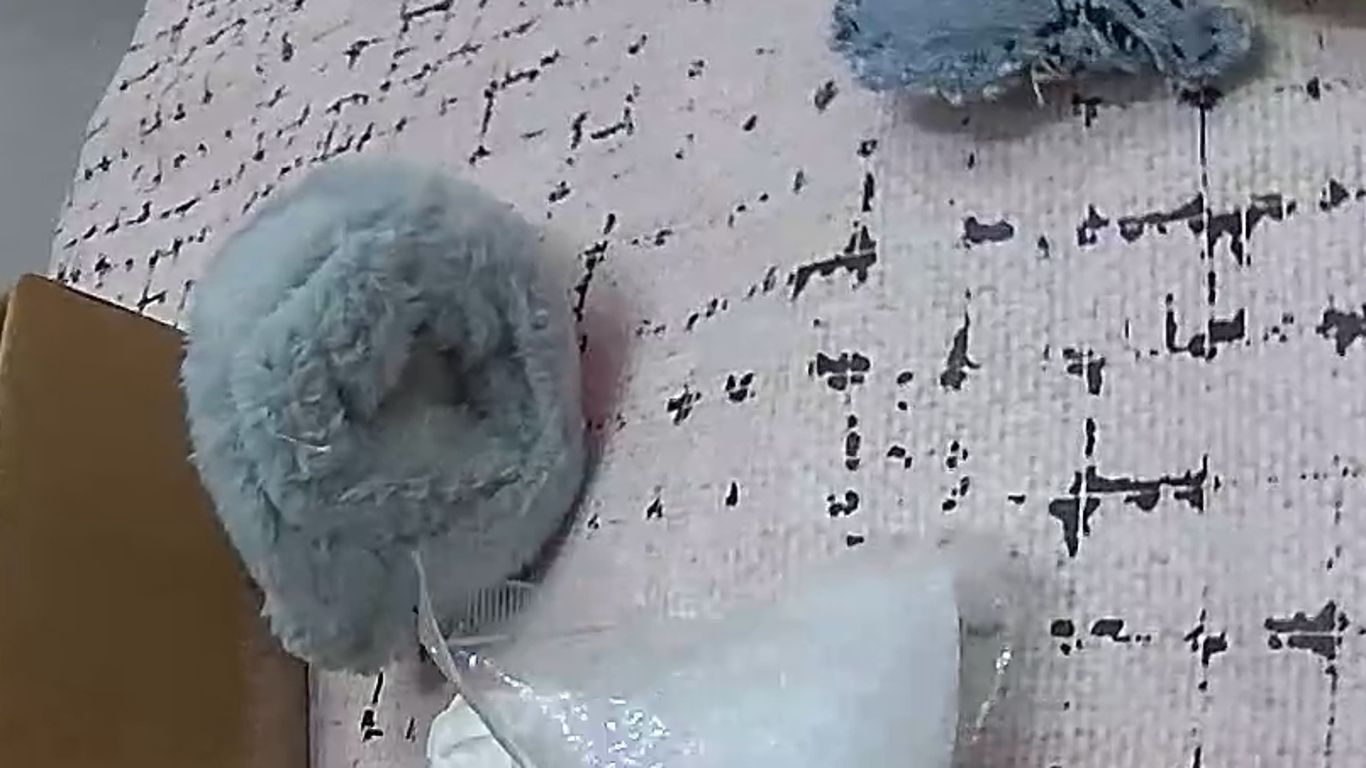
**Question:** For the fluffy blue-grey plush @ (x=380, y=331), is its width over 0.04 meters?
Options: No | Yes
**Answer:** Yes

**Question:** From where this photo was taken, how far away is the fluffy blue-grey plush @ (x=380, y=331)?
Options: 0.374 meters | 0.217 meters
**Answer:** 0.217 meters

